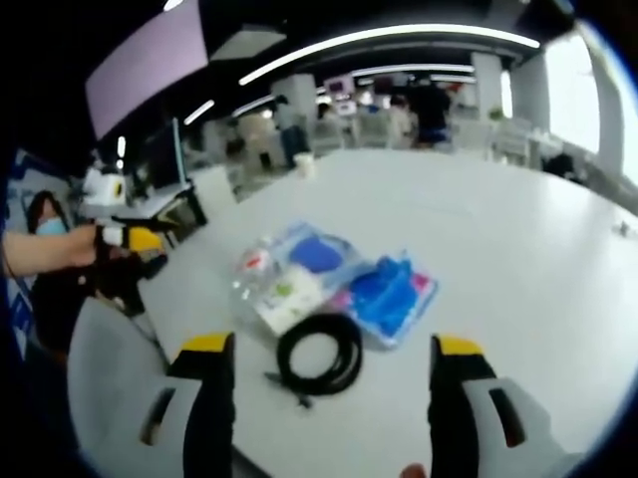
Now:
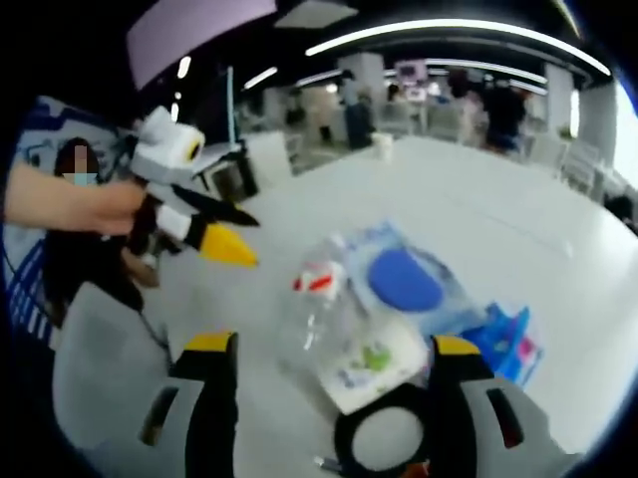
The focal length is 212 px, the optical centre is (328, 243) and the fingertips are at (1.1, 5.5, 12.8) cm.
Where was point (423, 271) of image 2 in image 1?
[329, 248]
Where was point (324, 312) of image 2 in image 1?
[256, 277]
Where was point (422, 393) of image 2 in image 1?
[331, 318]
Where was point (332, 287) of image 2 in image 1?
[261, 263]
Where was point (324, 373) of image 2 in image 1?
[257, 306]
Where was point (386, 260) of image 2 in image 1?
[302, 246]
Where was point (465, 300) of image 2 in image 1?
[359, 258]
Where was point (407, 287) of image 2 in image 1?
[317, 259]
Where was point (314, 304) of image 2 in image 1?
[249, 275]
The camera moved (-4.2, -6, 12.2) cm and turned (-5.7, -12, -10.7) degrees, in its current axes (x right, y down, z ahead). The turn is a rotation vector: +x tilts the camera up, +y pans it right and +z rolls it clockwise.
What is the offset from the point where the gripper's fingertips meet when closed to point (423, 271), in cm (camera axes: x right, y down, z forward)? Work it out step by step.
Same point in image 1: (329, 248)
Lens distortion: too large to triangulate
Depth by eye ~ 25.7 cm
Right of the camera ~ 12.5 cm
Down from the camera ~ 3.7 cm
Offset = (right, down, depth) - fingertips = (12.5, 3.7, 25.7) - (1.1, 5.5, 12.8) = (11.4, -1.8, 12.9) cm
If I closed now, would that point be between the fingertips? no
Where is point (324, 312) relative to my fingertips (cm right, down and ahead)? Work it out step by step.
Same point in image 1: (256, 277)
Lens distortion: small
Without the rotation = (256, 277) rotated by (5.7, 12, 10.7) degrees = (300, 245)
Parallax in y = 245 - 312 = -67 px
Pixels from centre = 245 - 243 = 2 px
Depth = (focal length * move down - pixels from centre * move ahead) / parallax = (212 * (-6) - 2 * 12.2) / (-67) = (-1272 - 24.4) / (-67) = -1296.4 / (-67) = 19.3 cm
Right of the camera ~ -0.4 cm
Down from the camera ~ 6.5 cm
Offset = (right, down, depth) - fingertips = (-0.4, 6.5, 19.3) - (1.1, 5.5, 12.8) = (-1.5, 1.0, 6.5) cm
If I closed now, would that point be between the fingertips? no
